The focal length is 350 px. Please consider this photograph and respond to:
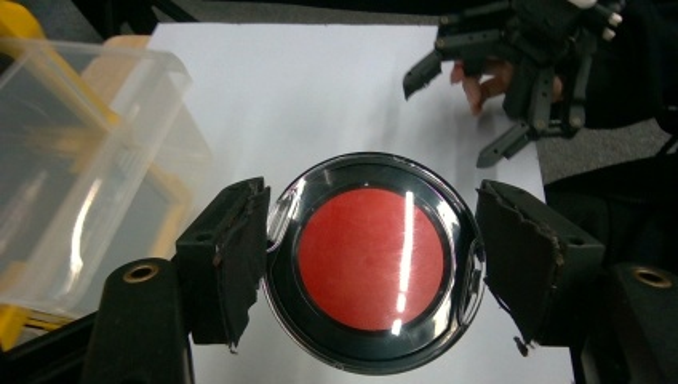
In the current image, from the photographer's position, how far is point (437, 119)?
37.9 centimetres

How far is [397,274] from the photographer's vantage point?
7.8 cm

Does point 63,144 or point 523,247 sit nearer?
point 523,247

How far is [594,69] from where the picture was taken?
0.28m

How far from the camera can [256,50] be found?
1.512 ft

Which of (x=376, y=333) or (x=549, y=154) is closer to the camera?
(x=376, y=333)

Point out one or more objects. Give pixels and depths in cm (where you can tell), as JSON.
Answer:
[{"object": "red disc", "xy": [370, 258], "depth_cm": 7.9}, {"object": "clear drawer", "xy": [72, 160]}]

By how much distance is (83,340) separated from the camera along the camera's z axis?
0.06m

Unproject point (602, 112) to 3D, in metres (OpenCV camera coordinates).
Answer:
(0.240, -0.071, 0.311)

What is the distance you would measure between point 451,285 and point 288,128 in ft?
1.10

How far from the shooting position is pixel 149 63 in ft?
0.53

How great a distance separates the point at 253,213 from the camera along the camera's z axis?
0.273ft

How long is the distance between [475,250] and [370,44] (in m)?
0.42

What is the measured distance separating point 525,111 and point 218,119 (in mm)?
317

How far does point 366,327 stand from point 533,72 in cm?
25.3

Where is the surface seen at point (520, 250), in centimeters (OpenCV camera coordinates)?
(4.0, 1.3, 7.5)

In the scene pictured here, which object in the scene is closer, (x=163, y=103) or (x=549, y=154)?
(x=163, y=103)

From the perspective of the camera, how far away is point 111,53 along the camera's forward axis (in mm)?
173
